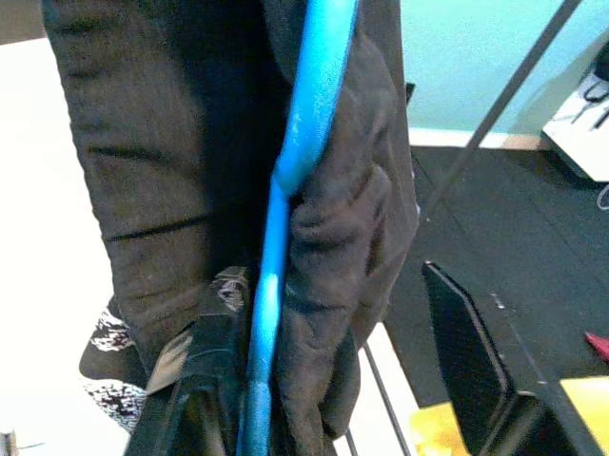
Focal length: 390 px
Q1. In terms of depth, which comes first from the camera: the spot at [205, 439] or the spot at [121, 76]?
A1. the spot at [205, 439]

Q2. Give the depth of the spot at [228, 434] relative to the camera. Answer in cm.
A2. 6.9 cm

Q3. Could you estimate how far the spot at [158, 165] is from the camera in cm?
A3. 10.4 cm

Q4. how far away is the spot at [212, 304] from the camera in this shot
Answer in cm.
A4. 7.8 cm

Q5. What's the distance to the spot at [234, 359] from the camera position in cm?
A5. 7.1 cm

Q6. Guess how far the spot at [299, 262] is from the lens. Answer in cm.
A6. 8.0 cm

